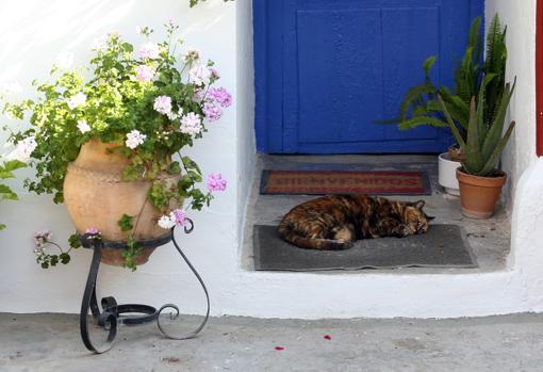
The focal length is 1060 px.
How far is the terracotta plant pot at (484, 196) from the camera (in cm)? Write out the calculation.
Endpoints: (463, 214), (505, 174)
Physical span ≈ 32.7 cm
Span in the image = sqrt((505 - 463)^2 + (214 - 174)^2) = 58 px
Depth = focal length * physical span / span in the image = 1060 * 32.7 / 58 = 597.6 cm
